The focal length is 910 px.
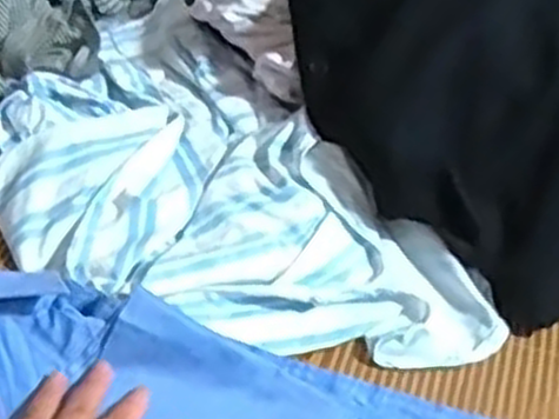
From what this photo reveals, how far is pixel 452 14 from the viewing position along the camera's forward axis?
2.203 ft

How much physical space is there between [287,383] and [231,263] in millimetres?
101

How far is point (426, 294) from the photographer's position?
640 millimetres

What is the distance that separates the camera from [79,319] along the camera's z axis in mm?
578

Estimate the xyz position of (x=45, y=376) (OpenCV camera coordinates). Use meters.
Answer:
(-0.150, 0.106, 0.562)

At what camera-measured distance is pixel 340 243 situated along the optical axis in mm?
648

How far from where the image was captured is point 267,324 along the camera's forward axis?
61.3 centimetres

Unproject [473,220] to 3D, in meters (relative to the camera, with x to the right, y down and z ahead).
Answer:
(0.132, 0.009, 0.654)

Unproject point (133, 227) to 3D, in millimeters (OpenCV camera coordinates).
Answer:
(-106, 13, 651)

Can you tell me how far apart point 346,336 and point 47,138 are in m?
0.28

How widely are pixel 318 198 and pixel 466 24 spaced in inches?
6.12

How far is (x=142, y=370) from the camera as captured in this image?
0.56 m

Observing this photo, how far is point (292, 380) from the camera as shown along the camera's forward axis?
570 mm

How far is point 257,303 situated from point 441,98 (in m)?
0.19

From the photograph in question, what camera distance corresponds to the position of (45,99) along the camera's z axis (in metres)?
0.72

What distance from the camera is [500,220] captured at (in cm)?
65.1

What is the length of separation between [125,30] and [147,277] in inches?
14.11

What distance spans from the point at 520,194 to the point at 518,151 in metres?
0.03
